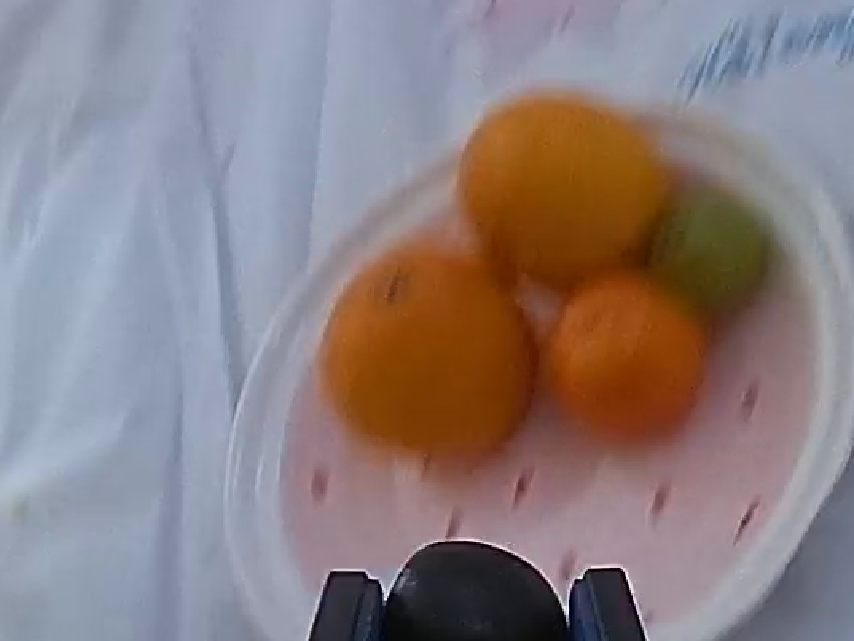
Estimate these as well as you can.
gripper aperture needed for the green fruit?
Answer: Just about 3.1 centimeters.
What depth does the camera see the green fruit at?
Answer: Close to 24.9 centimeters.
